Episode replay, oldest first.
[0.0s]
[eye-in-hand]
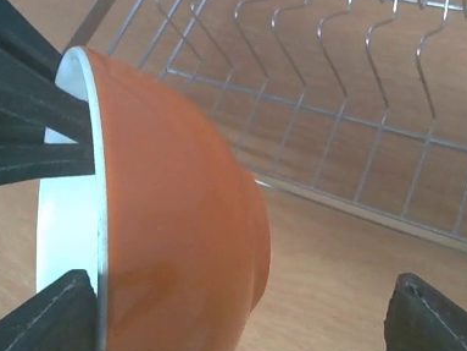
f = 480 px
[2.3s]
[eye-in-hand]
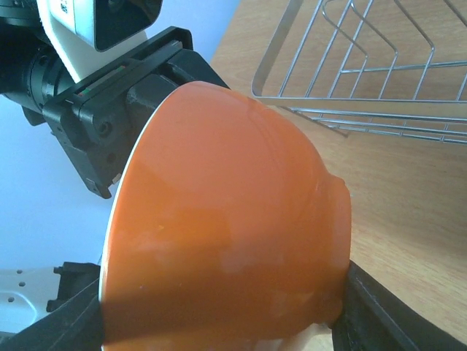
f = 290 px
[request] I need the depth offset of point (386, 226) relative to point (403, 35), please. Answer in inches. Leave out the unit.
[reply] -2.1
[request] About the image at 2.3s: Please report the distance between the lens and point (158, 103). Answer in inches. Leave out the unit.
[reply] 5.2
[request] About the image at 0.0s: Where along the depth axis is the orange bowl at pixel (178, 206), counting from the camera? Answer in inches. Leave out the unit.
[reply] 4.1
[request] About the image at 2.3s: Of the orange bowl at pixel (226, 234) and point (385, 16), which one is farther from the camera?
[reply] point (385, 16)
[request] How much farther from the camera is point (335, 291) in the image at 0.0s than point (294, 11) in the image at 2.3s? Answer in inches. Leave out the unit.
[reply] 1.8
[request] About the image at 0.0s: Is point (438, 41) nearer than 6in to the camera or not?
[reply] no
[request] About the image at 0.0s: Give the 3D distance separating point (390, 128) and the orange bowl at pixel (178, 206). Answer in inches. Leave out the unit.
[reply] 10.6
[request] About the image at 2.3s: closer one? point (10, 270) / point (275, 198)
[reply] point (275, 198)
